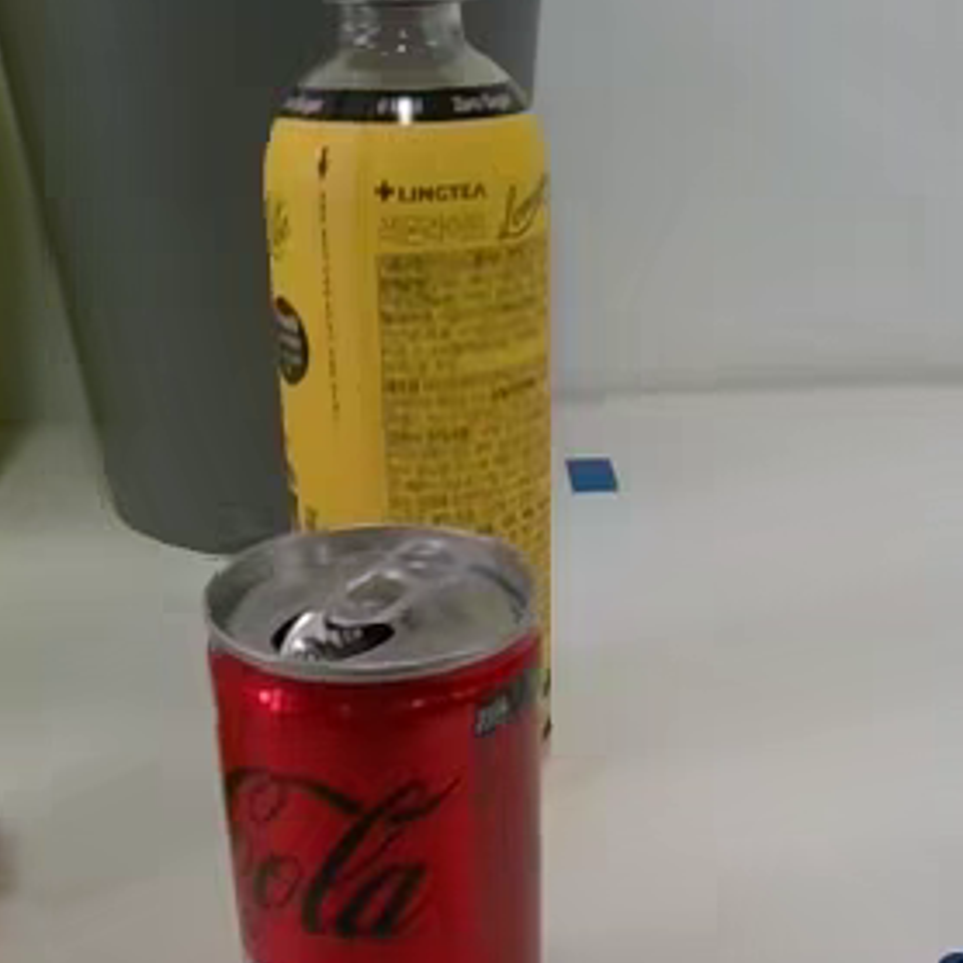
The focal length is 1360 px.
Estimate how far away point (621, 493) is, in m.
0.528
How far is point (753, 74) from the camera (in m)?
0.579
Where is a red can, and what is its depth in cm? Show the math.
Position in the image: (379, 853)
Edge pixels: (235, 860), (539, 847)
Apparent span = sqrt((539 - 235)^2 + (860 - 847)^2) = 304 px
True span: about 4.9 cm
Depth = focal length * true span / apparent span = 1360 * 4.9 / 304 = 21.9 cm
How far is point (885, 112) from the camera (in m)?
0.591
